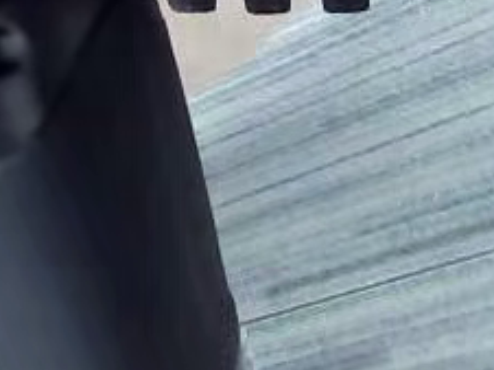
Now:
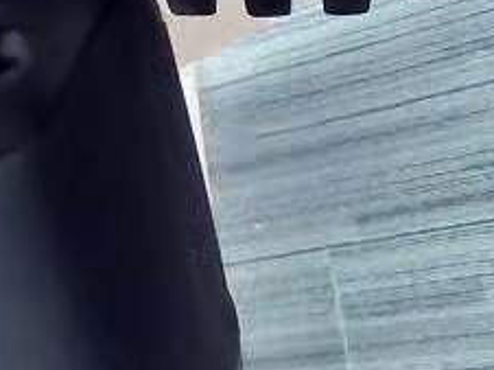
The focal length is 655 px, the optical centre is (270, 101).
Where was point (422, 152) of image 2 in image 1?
[319, 222]
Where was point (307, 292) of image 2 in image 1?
hidden
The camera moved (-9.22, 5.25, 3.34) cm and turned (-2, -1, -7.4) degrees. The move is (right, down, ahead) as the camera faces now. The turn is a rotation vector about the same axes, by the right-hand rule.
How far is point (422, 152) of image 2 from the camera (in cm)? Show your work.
Match in image 1: (319, 222)
Lens distortion: small
With the camera's turn undone = (319, 222) rotated by (2, 1, 7.4) degrees = (316, 205)
Parallax in x = 316 − 422 = -106 px
Pixels from centre = 316 − 270 = 46 px
Depth = (focal length × move right − pixels from centre × move ahead) ÷ parallax = (655 × (-9.22) − 46 × 3.34) ÷ (-106) = (-6039.1 − 153.64) ÷ (-106) = -6192.74 ÷ (-106) = 58.4 cm
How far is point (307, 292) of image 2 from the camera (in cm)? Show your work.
Match in image 1: hidden, so can't triangulate
Estimated depth ≈ 60.1 cm
